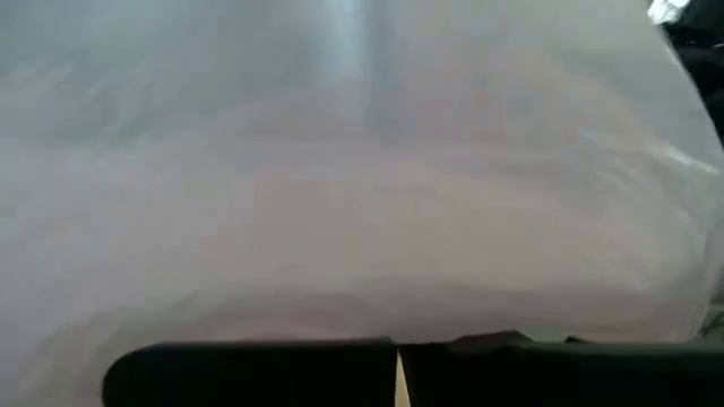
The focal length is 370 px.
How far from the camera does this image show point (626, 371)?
3.6cm

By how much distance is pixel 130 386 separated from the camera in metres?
0.03
